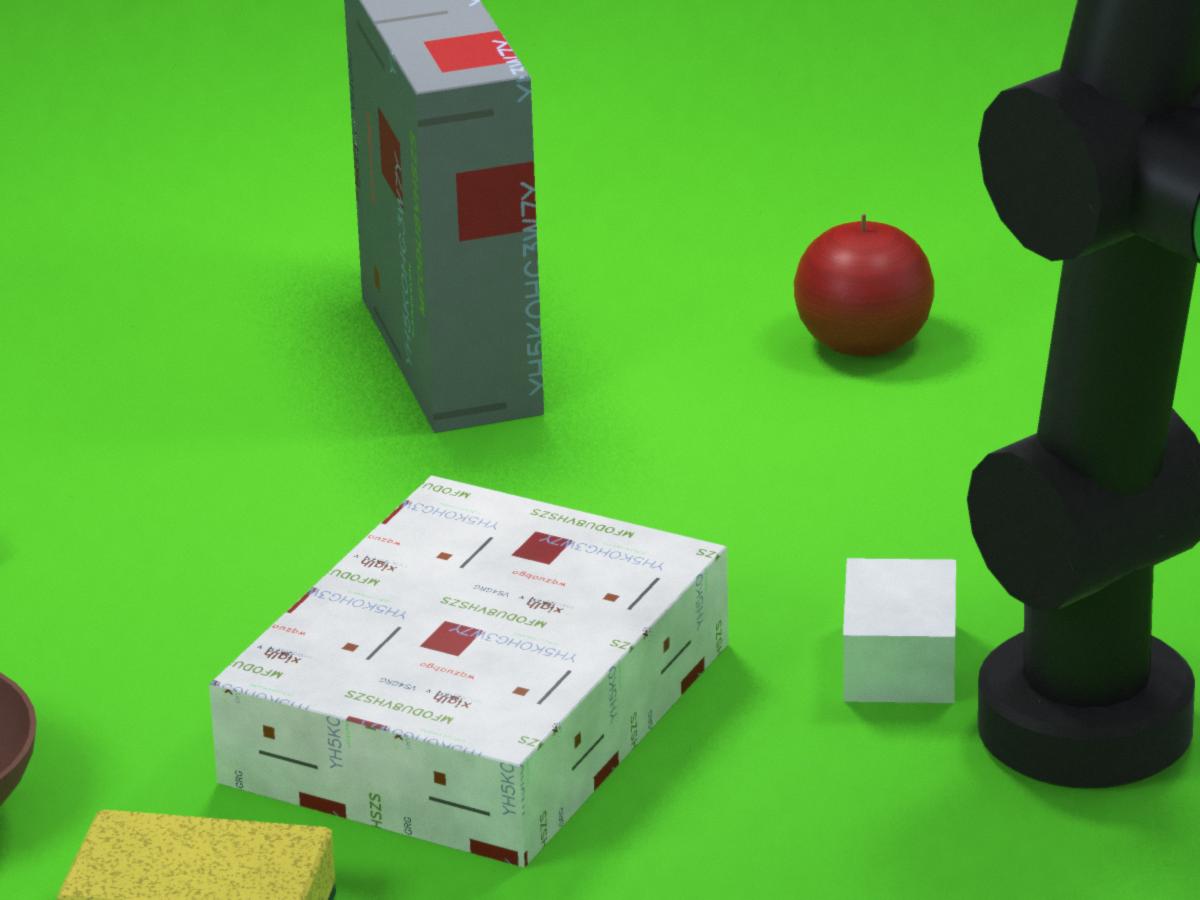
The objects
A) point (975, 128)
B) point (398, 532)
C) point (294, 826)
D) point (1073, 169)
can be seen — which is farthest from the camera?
point (975, 128)

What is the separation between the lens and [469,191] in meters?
2.608

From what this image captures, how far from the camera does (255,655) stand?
236.9 cm

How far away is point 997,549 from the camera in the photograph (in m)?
2.329

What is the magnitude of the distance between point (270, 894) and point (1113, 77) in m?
0.538

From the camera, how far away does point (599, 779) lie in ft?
7.759

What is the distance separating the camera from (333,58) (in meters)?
3.099

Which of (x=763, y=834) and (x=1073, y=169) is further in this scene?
(x=763, y=834)

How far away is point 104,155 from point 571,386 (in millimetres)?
423

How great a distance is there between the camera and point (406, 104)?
2.600m

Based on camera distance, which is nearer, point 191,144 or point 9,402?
point 9,402

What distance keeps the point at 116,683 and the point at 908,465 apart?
45.9 cm

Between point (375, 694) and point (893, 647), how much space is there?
0.265m

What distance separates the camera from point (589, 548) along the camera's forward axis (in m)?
2.448

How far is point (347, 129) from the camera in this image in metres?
3.009

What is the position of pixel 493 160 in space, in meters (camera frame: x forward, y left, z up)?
(2.603, 0.057, 0.156)

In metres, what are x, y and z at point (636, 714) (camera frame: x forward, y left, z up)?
(2.389, -0.018, -0.130)
